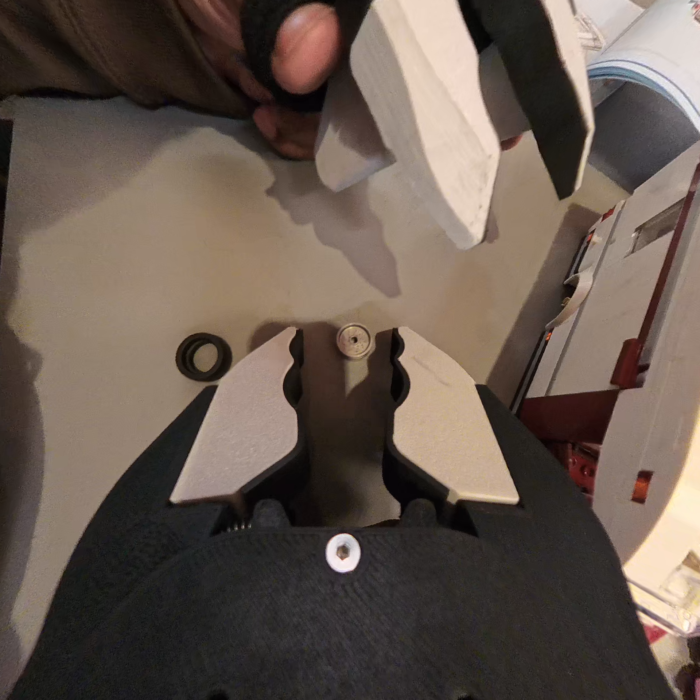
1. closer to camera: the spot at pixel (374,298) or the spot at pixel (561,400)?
spot at pixel (561,400)
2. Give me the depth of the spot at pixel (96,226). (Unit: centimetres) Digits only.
16.5
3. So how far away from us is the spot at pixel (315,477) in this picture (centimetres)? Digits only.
13.9
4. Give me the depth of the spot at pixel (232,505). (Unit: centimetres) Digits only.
6.2
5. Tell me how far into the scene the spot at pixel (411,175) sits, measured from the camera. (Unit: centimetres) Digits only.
7.7
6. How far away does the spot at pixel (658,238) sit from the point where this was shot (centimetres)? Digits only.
10.9
